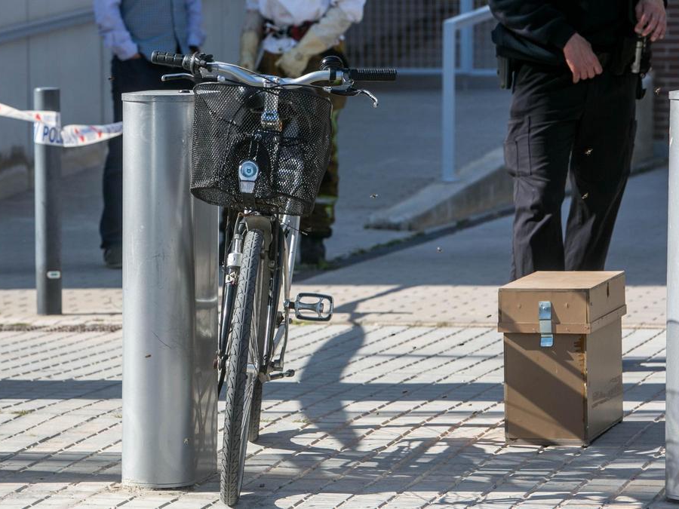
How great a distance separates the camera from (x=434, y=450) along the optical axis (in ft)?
32.3

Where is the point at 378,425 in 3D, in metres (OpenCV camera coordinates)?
(0.14, 0.61, 10.56)

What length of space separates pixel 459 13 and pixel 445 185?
12.0 meters

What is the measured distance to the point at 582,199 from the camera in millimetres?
12123

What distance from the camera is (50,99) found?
48.9 feet

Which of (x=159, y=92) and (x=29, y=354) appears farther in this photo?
(x=29, y=354)

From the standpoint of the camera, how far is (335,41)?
664 inches

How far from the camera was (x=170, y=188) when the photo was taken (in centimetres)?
868

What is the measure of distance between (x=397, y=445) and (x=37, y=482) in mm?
1415

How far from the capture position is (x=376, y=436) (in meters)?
10.2

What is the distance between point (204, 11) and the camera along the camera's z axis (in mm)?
29102

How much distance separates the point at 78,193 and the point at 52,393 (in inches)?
475

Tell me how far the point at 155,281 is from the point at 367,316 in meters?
6.06

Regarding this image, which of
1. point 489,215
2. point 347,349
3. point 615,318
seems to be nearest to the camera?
point 615,318

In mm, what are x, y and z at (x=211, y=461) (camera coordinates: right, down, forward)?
(-396, 640, 9201)

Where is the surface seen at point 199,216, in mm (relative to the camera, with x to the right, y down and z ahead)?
(-420, -115, 8912)

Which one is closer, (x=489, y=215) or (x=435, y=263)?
(x=435, y=263)

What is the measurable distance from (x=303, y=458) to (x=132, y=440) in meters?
0.95

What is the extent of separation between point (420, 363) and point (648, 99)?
1568 centimetres

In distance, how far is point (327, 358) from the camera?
13.0 metres

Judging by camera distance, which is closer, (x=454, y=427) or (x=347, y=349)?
(x=454, y=427)

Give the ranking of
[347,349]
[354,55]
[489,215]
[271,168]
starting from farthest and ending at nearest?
[354,55]
[489,215]
[347,349]
[271,168]

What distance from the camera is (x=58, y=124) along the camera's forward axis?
48.0ft
